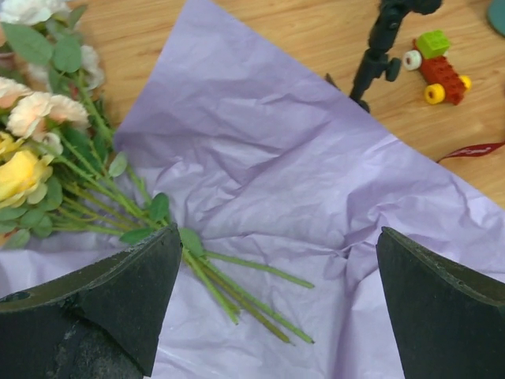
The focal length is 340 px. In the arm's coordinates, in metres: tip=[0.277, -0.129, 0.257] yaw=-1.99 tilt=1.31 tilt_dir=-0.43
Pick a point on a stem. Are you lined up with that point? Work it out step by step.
Stem: pixel (233, 260)
Where the gripper would land if it went straight down: (264, 299)
Error right in the picture ≈ -0.037 m
Error up in the picture ≈ 0.038 m
Picture right, in the arm's axes = (cos(yaw), sin(yaw)) = (cos(-1.99), sin(-1.99)) = (-0.407, -0.913)
Picture up, in the arm's axes = (-sin(yaw), cos(yaw)) = (0.913, -0.407)
Move = error right × picture right + error up × picture up = -0.037 × (-0.407, -0.913) + 0.038 × (0.913, -0.407) = (0.050, 0.018) m
Target = tip + move = (0.277, -0.129) + (0.050, 0.018) = (0.327, -0.111) m
Length of the move = √(0.050² + 0.018²) = 0.053 m
Lined up (within 0.02 m)? 0.053 ≥ 0.02, so no
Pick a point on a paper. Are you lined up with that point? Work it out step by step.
Paper: pixel (286, 175)
Where the gripper would land if it went straight down: (264, 299)
Error right in the picture ≈ 0.020 m
Error up in the picture ≈ 0.136 m
Picture right, in the arm's axes = (cos(yaw), sin(yaw)) = (cos(-1.99), sin(-1.99)) = (-0.407, -0.913)
Picture up, in the arm's axes = (-sin(yaw), cos(yaw)) = (0.913, -0.407)
Move = error right × picture right + error up × picture up = 0.020 × (-0.407, -0.913) + 0.136 × (0.913, -0.407) = (0.116, -0.074) m
Target = tip + move = (0.277, -0.129) + (0.116, -0.074) = (0.393, -0.203) m
Length of the move = √(0.116² + (-0.074)²) = 0.138 m
Lined up (within 0.02 m)? 0.138 ≥ 0.02, so no
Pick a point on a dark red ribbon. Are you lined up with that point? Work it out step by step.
Dark red ribbon: pixel (476, 150)
Where the gripper would land if it went straight down: (264, 299)
Error right in the picture ≈ 0.280 m
Error up in the picture ≈ 0.196 m
Picture right, in the arm's axes = (cos(yaw), sin(yaw)) = (cos(-1.99), sin(-1.99)) = (-0.407, -0.913)
Picture up, in the arm's axes = (-sin(yaw), cos(yaw)) = (0.913, -0.407)
Move = error right × picture right + error up × picture up = 0.280 × (-0.407, -0.913) + 0.196 × (0.913, -0.407) = (0.065, -0.335) m
Target = tip + move = (0.277, -0.129) + (0.065, -0.335) = (0.342, -0.464) m
Length of the move = √(0.065² + (-0.335)²) = 0.341 m
Lined up (within 0.02 m)? 0.341 ≥ 0.02, so no
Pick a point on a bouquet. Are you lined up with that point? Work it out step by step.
Bouquet: pixel (33, 166)
Where the gripper would land if it went straight down: (264, 299)
Error right in the picture ≈ -0.233 m
Error up in the picture ≈ 0.111 m
Picture right, in the arm's axes = (cos(yaw), sin(yaw)) = (cos(-1.99), sin(-1.99)) = (-0.407, -0.913)
Picture up, in the arm's axes = (-sin(yaw), cos(yaw)) = (0.913, -0.407)
Move = error right × picture right + error up × picture up = -0.233 × (-0.407, -0.913) + 0.111 × (0.913, -0.407) = (0.196, 0.168) m
Target = tip + move = (0.277, -0.129) + (0.196, 0.168) = (0.473, 0.039) m
Length of the move = √(0.196² + 0.168²) = 0.258 m
Lined up (within 0.02 m)? 0.258 ≥ 0.02, so no
